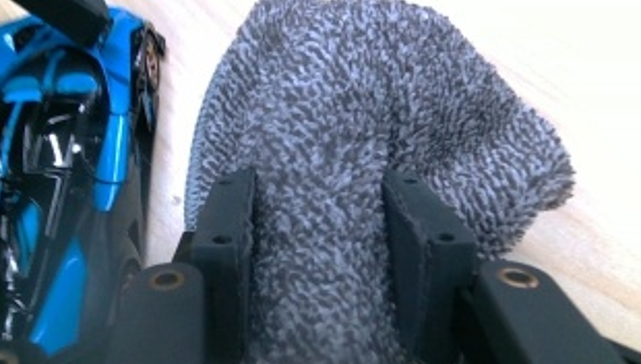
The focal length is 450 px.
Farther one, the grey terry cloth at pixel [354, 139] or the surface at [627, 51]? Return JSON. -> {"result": "surface at [627, 51]"}
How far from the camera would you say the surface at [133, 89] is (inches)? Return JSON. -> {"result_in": 5.9}
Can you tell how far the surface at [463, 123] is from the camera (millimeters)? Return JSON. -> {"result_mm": 126}
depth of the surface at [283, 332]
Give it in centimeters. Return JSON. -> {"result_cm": 8.4}
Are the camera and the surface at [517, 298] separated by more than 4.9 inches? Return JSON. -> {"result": false}
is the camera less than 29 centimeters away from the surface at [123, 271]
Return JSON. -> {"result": true}
